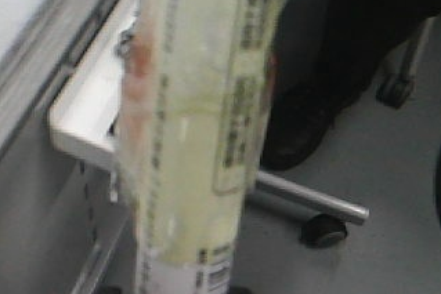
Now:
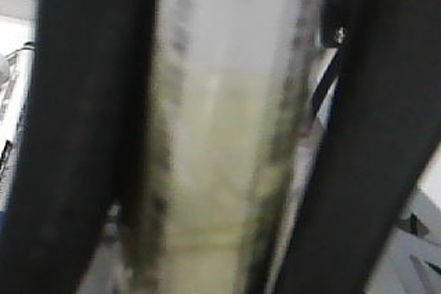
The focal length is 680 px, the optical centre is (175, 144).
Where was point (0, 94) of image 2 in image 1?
hidden
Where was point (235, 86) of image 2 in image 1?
moved
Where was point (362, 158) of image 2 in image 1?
moved
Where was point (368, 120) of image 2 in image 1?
moved
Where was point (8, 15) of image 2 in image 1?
out of view
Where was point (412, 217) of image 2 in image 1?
out of view
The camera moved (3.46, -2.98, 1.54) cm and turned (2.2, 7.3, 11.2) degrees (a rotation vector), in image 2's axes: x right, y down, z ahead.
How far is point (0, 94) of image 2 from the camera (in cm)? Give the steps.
Match in image 1: hidden, so can't triangulate
Depth by eye ≈ 44.9 cm
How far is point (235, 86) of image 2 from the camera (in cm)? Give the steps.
Match in image 1: it moved, so can't triangulate
Depth by eye ≈ 6.4 cm
